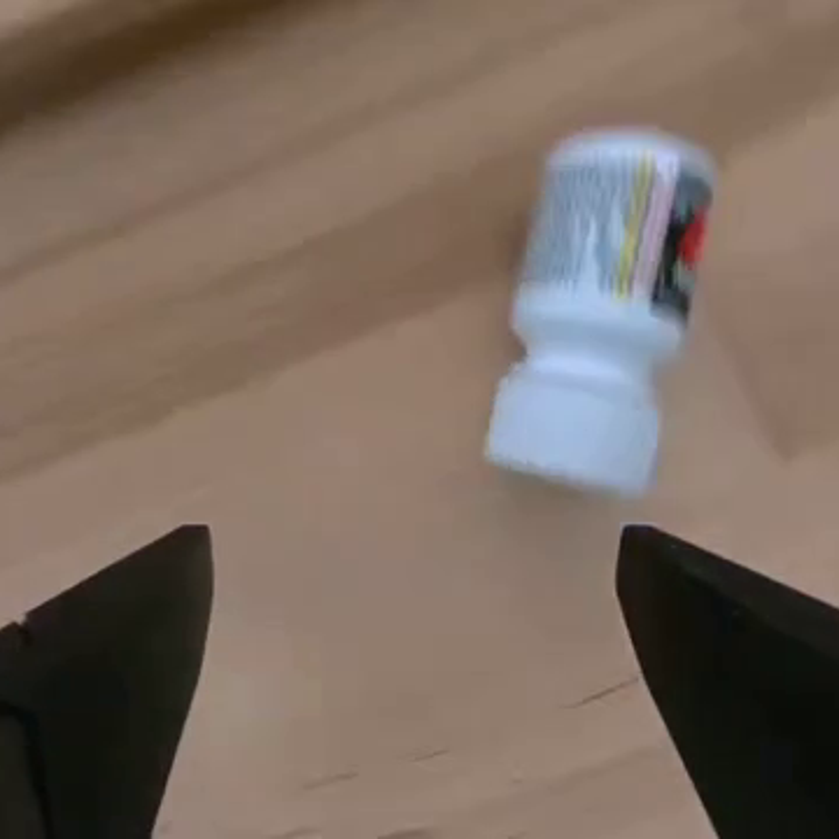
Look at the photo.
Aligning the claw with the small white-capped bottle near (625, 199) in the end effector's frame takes 44 millimetres to the right and 45 millimetres up.
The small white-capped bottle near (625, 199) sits 88 millimetres from the gripper's fingertips.
